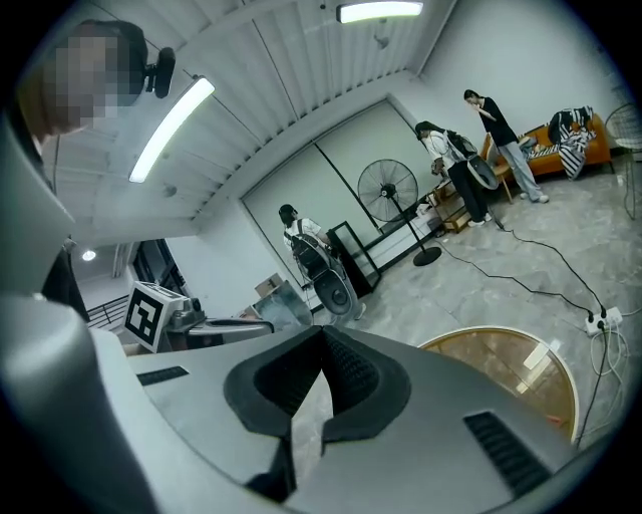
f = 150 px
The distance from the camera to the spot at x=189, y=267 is 9.6 feet.
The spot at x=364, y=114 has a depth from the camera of 7.4 feet.
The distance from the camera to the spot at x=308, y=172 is 8.3 feet.
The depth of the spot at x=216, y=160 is 6.0 feet.
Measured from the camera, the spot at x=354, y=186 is 8.2 feet away.
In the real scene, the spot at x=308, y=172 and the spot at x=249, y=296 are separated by 8.7 feet, point to point.
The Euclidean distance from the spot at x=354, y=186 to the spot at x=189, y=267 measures 13.3 feet.
